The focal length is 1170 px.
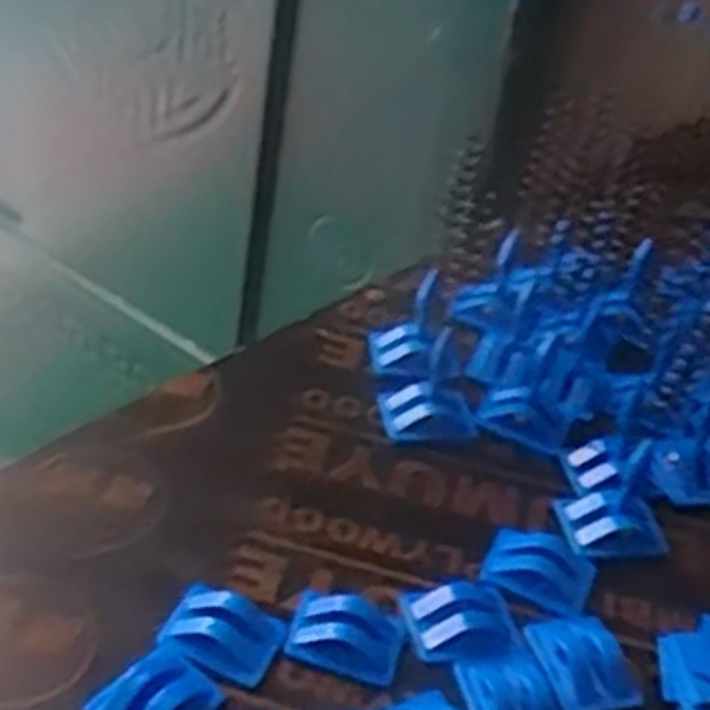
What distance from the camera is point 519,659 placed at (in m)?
0.488

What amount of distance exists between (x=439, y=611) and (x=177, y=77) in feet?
2.192

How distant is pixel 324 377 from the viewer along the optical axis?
61.4 centimetres

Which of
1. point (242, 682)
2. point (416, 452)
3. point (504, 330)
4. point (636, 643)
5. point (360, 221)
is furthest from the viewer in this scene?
point (360, 221)

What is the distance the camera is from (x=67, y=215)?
1401mm

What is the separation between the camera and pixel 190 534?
516 mm

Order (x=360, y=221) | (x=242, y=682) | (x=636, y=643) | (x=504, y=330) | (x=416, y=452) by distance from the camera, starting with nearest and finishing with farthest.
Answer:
(x=242, y=682) → (x=636, y=643) → (x=416, y=452) → (x=504, y=330) → (x=360, y=221)

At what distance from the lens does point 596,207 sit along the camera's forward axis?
0.640m

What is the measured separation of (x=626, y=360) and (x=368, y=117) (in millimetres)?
365

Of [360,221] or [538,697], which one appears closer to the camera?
[538,697]

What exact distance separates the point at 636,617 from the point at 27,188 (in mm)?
1070

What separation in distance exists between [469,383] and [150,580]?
0.217 metres

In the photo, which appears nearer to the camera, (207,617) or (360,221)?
(207,617)

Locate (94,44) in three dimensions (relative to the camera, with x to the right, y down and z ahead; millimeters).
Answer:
(-252, -301, 1111)

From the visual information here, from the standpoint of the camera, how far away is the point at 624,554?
0.546 m

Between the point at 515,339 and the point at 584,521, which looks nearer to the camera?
the point at 584,521

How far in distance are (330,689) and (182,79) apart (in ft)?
2.270

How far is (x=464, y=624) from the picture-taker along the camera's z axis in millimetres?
490

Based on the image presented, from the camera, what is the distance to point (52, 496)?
0.515 metres

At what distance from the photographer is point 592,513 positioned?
1.807 ft

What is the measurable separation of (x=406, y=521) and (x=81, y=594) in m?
0.153

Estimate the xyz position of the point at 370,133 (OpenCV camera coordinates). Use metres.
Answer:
(0.012, -0.180, 0.949)

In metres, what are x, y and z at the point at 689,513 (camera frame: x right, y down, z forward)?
(0.158, 0.075, 0.572)
